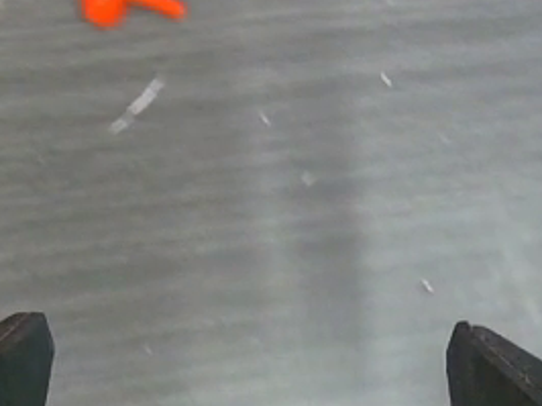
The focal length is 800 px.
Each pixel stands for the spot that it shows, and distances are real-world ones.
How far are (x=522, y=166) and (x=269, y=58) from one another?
0.306 feet

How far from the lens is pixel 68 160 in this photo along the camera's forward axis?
0.853ft

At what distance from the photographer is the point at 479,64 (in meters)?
0.274

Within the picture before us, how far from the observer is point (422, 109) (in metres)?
0.271

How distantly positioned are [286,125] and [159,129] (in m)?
0.042

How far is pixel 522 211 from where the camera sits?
0.898 feet

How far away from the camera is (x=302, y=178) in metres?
0.267

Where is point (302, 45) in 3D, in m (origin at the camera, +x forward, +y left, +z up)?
(0.268, -0.010, 0.052)

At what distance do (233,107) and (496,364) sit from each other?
16.3cm

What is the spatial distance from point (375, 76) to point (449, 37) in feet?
0.093

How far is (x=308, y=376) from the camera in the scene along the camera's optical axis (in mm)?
266

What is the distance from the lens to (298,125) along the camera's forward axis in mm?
267

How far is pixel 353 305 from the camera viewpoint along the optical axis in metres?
0.267

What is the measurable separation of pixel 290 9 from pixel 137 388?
13.5 cm

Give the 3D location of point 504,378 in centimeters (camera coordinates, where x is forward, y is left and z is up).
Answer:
(11.5, -3.4, -2.6)

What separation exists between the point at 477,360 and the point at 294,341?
141 mm

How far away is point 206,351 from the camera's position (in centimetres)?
26.3

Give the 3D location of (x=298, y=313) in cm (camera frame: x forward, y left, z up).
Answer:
(26.6, -0.9, -3.7)
